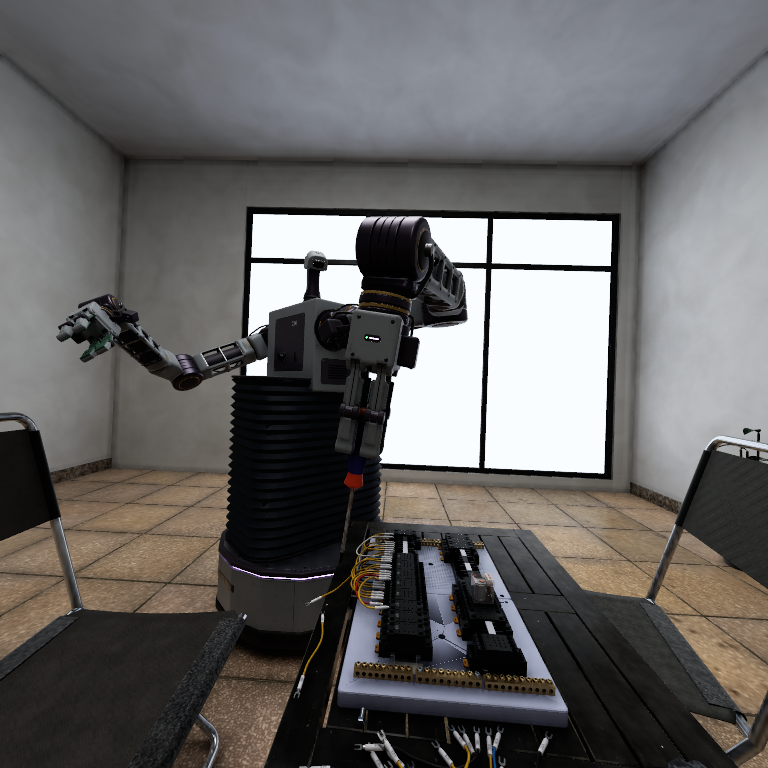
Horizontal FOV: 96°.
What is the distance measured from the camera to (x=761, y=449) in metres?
0.67

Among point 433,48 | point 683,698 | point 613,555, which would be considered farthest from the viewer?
point 433,48

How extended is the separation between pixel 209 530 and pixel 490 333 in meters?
2.45

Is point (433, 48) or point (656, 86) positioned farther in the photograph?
point (656, 86)

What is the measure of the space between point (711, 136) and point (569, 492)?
258.9cm

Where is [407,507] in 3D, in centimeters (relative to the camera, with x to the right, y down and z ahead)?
(15.5, 81.6, 228.1)

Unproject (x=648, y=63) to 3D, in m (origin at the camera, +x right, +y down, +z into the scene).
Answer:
(1.516, -1.836, 1.978)

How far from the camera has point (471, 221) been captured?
9.684ft

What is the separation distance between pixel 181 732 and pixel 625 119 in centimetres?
357.4

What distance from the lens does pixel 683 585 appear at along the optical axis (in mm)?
1456

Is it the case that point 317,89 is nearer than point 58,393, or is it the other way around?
point 317,89

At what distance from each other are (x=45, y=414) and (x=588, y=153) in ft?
14.74

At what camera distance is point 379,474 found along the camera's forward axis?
1.31 meters

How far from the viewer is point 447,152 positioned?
2784 mm

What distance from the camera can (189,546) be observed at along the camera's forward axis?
1.63 metres

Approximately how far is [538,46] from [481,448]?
2.60 meters

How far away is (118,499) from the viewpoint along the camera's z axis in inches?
87.55

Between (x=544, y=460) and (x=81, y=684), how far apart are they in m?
2.99

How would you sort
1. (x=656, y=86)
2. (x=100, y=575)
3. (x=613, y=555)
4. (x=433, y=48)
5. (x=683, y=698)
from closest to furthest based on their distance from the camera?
(x=683, y=698) → (x=100, y=575) → (x=613, y=555) → (x=433, y=48) → (x=656, y=86)

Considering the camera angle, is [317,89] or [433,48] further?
[317,89]

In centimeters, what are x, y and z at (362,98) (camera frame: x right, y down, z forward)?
(-14.3, -189.7, 229.4)

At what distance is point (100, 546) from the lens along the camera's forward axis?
5.247 feet

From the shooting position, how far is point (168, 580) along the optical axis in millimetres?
1350
